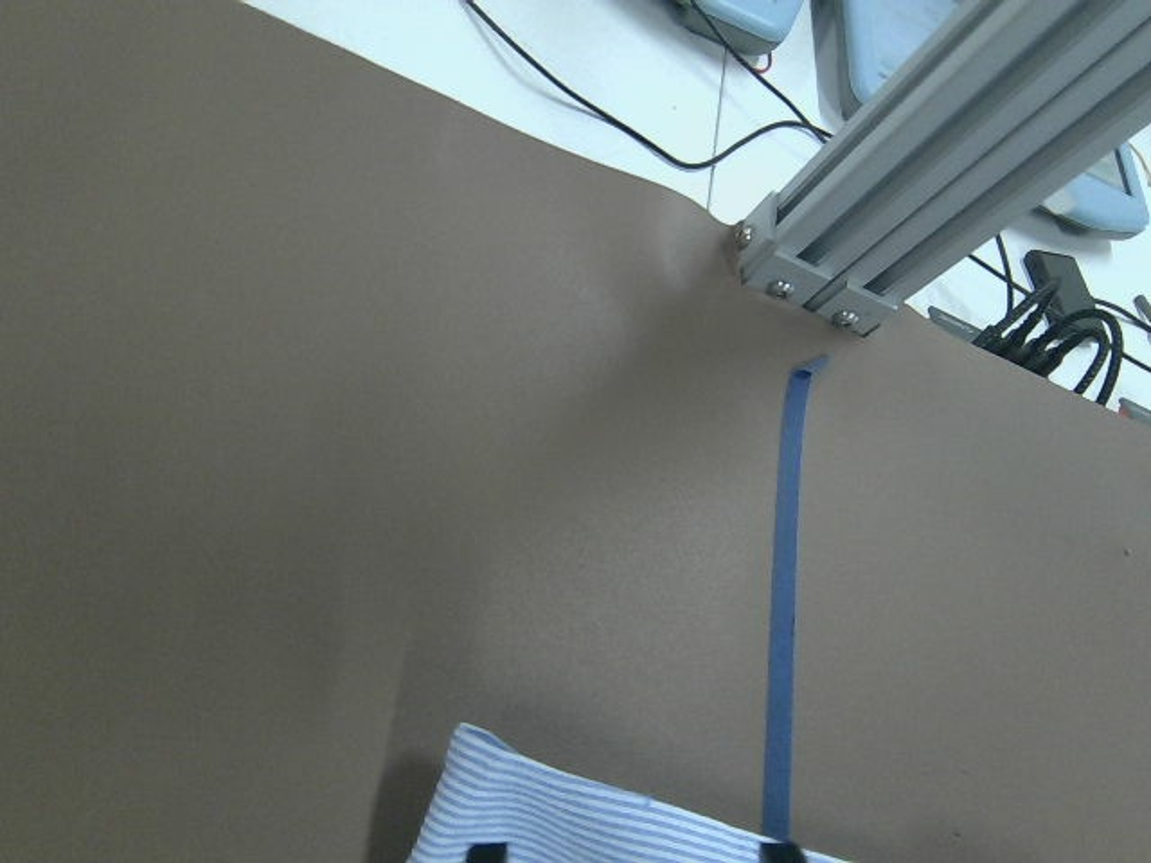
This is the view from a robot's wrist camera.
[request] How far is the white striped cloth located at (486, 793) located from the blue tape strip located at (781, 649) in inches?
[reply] 4.6
